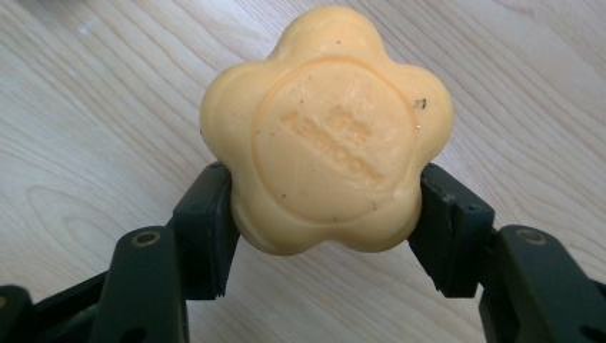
Verify: pixel (205, 110) has smaller depth from the camera than pixel (155, 36). Reply YES or NO. YES
What's the depth to the flower-shaped yellow soap at pixel (326, 132) (cm)? Digits only. 6.8
please estimate depth for pixel (545, 107)
Use cm. Digits only. 15.7
i need the depth for pixel (55, 227)
Use cm. Digits only. 14.8
